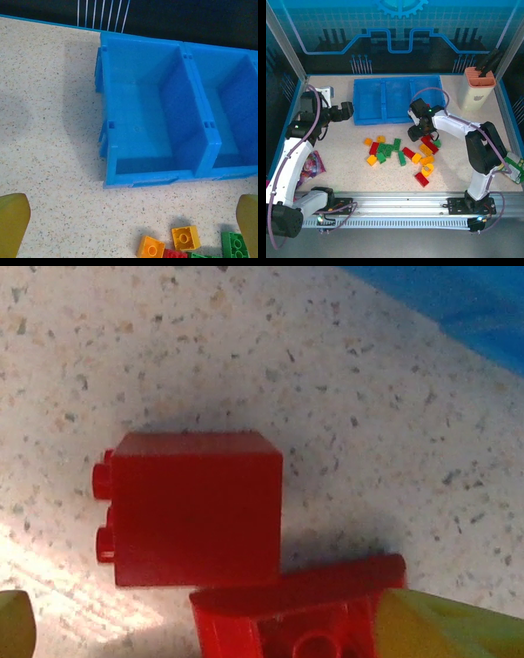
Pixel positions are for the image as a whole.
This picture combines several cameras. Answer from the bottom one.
> How deep is the red brick at (190,511) relative to the fingertips, in the gripper's pointing direction (m)?
0.018
> Report the red brick at (190,511)'s offset above or below the gripper's aim line in the gripper frame. I need it in m. Use signs: + is up.
+0.013
> what sideways move puts the gripper in line with the red brick at (190,511) (m)? Positive means right.
-0.003
